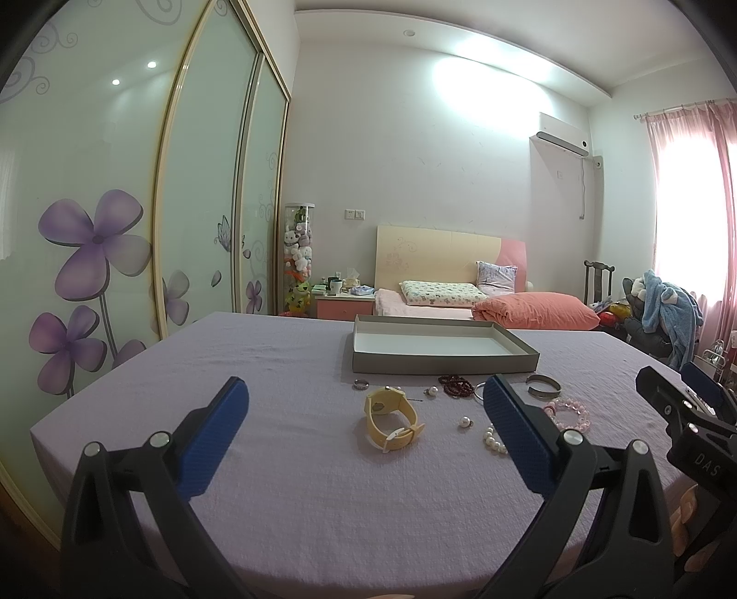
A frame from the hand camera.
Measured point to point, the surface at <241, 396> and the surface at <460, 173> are 2.70 metres apart.
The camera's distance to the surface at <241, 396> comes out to 0.10 metres.
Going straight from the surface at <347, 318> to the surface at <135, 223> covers 1.71 metres.
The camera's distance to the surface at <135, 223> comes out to 0.64 metres.
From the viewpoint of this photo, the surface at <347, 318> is 2.20 metres away.
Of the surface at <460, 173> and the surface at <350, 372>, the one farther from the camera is the surface at <460, 173>.
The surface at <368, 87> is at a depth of 2.13 metres.
